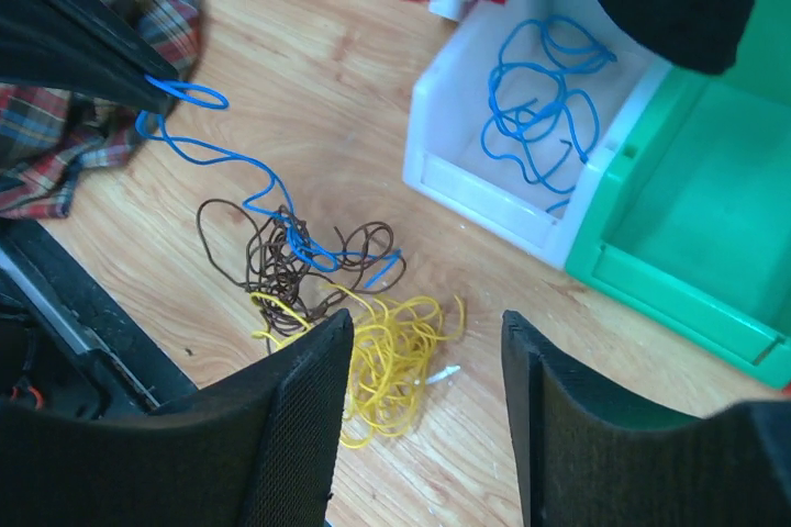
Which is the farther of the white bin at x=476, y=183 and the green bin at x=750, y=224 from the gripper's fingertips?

green bin

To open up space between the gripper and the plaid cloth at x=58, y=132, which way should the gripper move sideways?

right

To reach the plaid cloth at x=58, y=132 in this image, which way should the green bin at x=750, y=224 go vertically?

up

